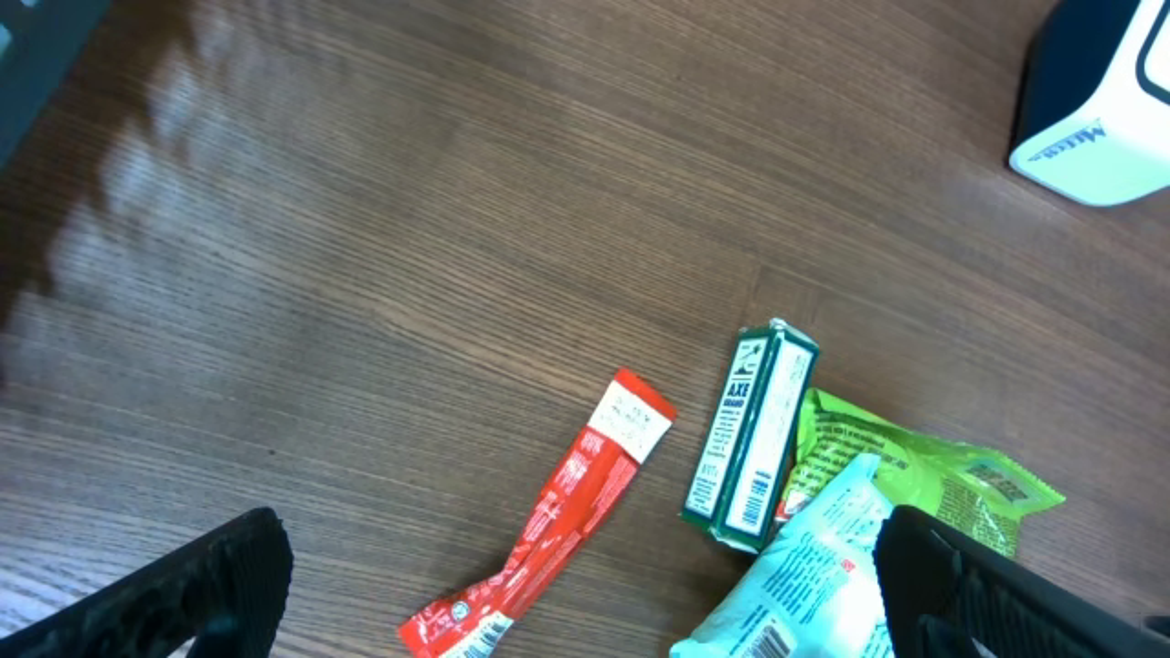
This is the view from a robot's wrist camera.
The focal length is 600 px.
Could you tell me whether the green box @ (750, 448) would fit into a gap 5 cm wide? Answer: Yes.
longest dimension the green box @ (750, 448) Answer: 9.8 cm.
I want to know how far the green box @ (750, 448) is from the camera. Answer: 25.2 cm.
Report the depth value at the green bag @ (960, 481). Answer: 27.8 cm.
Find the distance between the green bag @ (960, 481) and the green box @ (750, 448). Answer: 11.3 cm.
